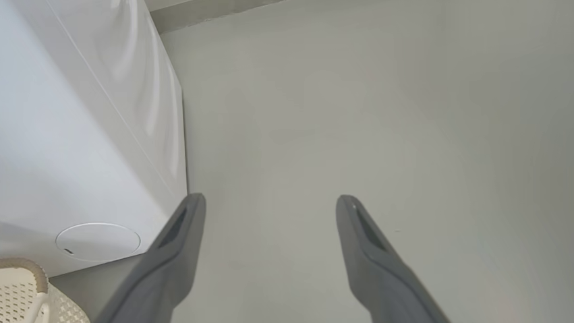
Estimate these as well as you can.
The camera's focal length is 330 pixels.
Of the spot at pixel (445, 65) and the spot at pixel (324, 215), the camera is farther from the spot at pixel (445, 65).
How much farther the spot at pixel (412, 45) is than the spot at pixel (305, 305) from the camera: 37.2 cm.
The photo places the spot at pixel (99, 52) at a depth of 35.4 cm.
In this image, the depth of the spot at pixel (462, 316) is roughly 41.7 cm.
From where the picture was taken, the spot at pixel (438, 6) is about 92.2 cm away.
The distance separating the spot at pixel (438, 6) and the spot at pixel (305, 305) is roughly 85.9 cm.
